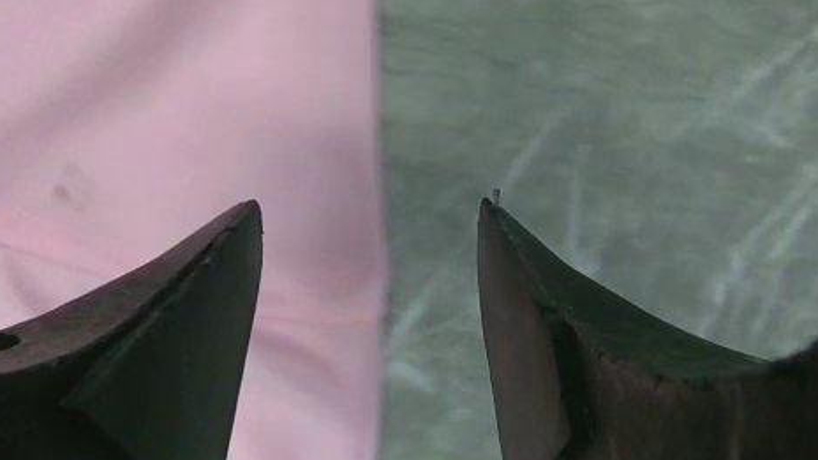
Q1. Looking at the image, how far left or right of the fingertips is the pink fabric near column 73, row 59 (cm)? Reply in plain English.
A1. Best guess: 7.4 centimeters to the left.

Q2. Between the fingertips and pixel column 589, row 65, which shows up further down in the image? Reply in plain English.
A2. The fingertips are further down in the image.

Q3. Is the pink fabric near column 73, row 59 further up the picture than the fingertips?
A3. Yes.

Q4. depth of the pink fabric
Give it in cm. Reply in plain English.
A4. Depth: 17.1 centimeters.

